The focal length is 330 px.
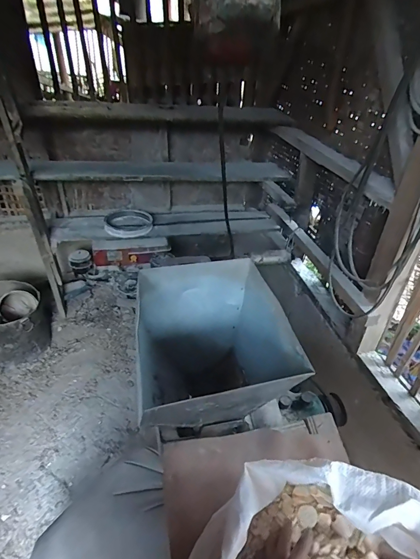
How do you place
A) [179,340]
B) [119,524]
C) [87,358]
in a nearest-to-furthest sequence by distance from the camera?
[179,340] < [119,524] < [87,358]

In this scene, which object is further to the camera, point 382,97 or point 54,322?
point 54,322

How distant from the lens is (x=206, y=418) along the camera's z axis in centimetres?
55.5

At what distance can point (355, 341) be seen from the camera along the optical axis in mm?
1256

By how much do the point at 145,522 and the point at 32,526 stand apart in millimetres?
670

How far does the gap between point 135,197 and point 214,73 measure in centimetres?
83.9

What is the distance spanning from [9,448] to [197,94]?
1.836 m

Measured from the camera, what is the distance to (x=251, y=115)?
71.45 inches

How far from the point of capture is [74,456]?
135.7 centimetres

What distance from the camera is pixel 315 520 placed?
0.452m

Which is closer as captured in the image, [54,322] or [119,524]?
[119,524]

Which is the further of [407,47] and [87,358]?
[87,358]

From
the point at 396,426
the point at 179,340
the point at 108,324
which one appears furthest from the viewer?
the point at 108,324

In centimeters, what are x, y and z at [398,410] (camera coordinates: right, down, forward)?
(64.6, 44.8, 112.0)

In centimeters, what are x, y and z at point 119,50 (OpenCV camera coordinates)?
(-44.3, -111.7, 159.3)

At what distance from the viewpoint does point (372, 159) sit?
3.276 feet

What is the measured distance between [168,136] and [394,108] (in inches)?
44.00

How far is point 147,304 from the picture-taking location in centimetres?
60.5

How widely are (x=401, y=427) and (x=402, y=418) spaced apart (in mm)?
29

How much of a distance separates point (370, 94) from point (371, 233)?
1.560 feet

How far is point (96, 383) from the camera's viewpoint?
5.435ft

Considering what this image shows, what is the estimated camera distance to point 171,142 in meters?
1.772

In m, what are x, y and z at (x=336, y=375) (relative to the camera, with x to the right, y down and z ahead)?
(0.529, 0.403, 1.367)
